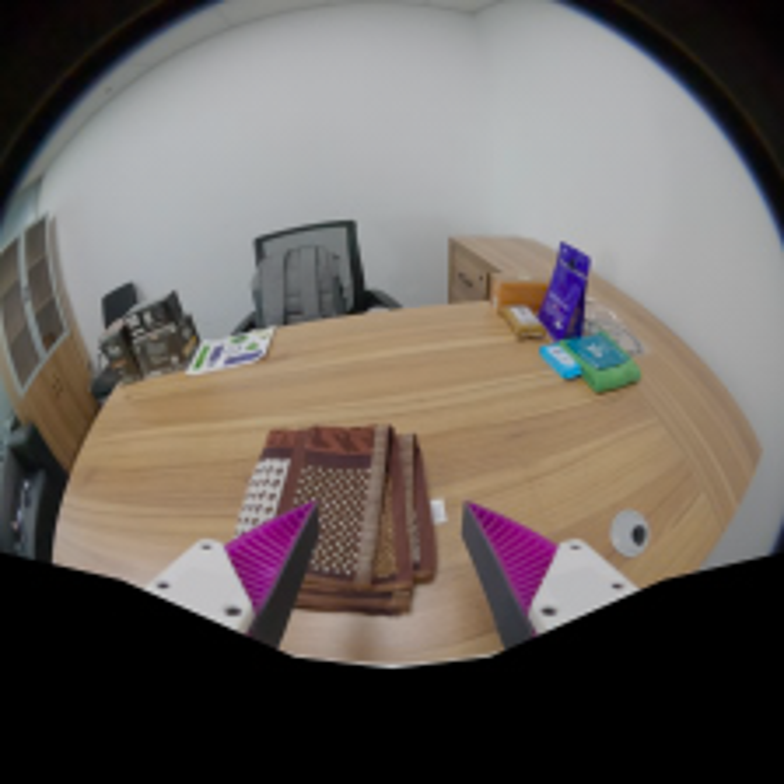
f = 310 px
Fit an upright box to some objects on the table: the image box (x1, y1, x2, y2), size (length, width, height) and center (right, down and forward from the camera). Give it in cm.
brown patterned folded cloth: [238, 427, 434, 612], [19.2, 18.4, 5.9], [-5.8, 12.5, 27.9] cm

